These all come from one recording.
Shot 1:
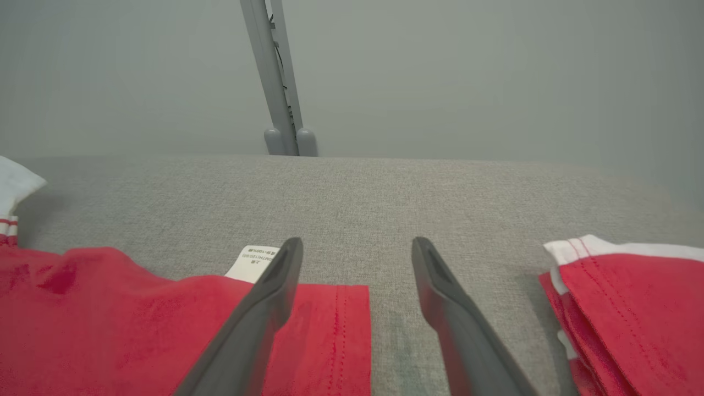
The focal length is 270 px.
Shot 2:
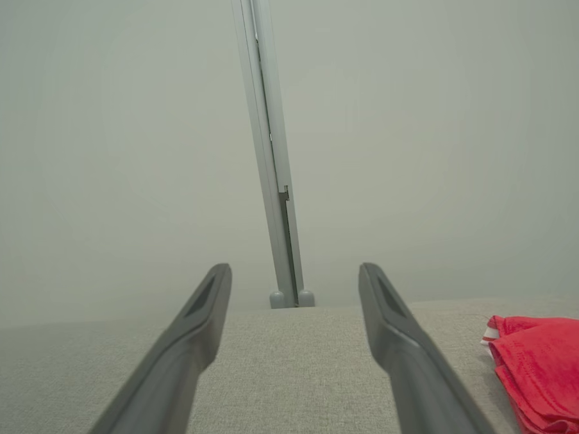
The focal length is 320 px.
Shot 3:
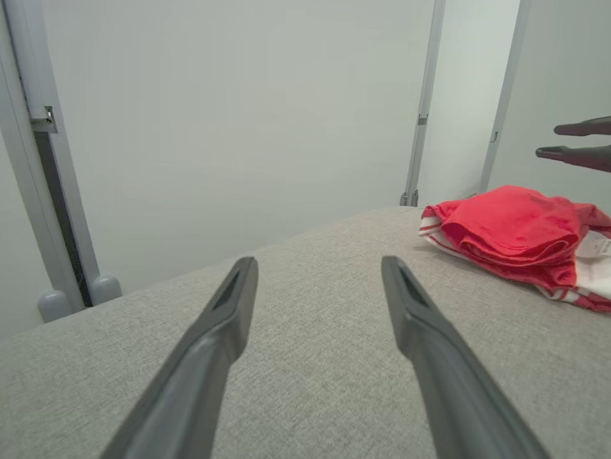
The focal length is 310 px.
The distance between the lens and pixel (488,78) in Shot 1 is 46.1 cm.
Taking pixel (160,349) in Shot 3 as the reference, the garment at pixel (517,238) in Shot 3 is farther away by 8.6 cm.
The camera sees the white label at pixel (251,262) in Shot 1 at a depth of 17.2 cm.
